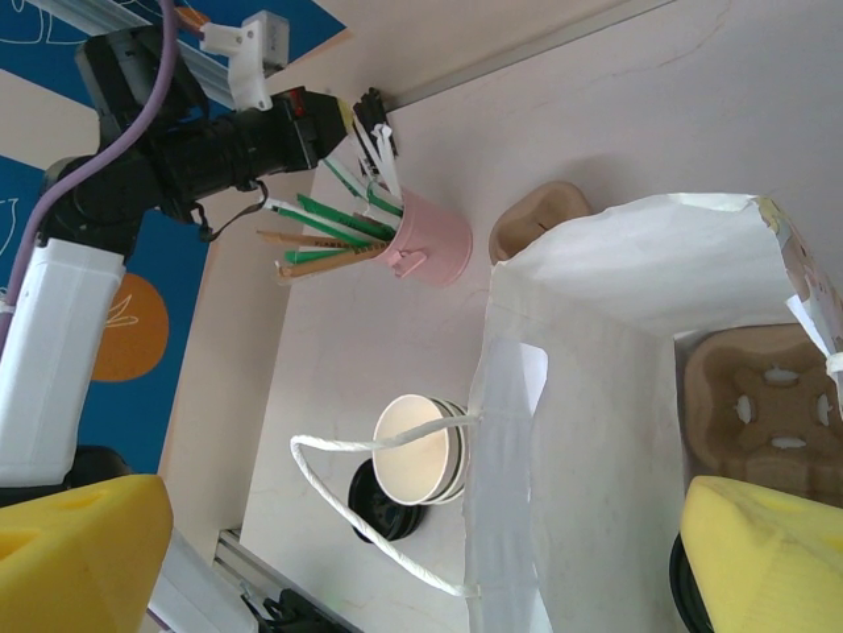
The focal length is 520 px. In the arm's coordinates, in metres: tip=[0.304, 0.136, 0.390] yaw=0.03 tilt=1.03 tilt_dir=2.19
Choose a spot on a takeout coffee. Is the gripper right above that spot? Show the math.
Takeout coffee: at (676, 592)
Where the gripper would land: (791, 495)
Error right in the picture ≈ -0.047 m
Error up in the picture ≈ -0.052 m
Picture right, in the arm's axes = (cos(yaw), sin(yaw)) = (cos(0.03), sin(0.03)) = (1.000, 0.030)
Picture up, in the arm's axes = (-sin(yaw), cos(yaw)) = (-0.030, 1.000)
Move = error right × picture right + error up × picture up = -0.047 × (1.000, 0.030) + (-0.052) × (-0.030, 1.000) = (-0.045, -0.053) m
Target = tip + move = (0.304, 0.136) + (-0.045, -0.053) = (0.259, 0.083) m
Distance to move = √((-0.045)² + (-0.053)²) = 0.070 m
Lined up (within 0.02 m)? 0.070 ≥ 0.02, so no
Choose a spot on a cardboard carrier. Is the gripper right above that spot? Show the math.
Cardboard carrier: at (764, 397)
Where the gripper would land: (791, 495)
Error right in the picture ≈ -0.003 m
Error up in the picture ≈ 0.067 m
Picture right, in the arm's axes = (cos(yaw), sin(yaw)) = (cos(0.03), sin(0.03)) = (1.000, 0.030)
Picture up, in the arm's axes = (-sin(yaw), cos(yaw)) = (-0.030, 1.000)
Move = error right × picture right + error up × picture up = -0.003 × (1.000, 0.030) + 0.067 × (-0.030, 1.000) = (-0.005, 0.067) m
Target = tip + move = (0.304, 0.136) + (-0.005, 0.067) = (0.299, 0.203) m
Distance to move = √((-0.005)² + 0.067²) = 0.067 m
Lined up (within 0.02 m)? 0.067 ≥ 0.02, so no
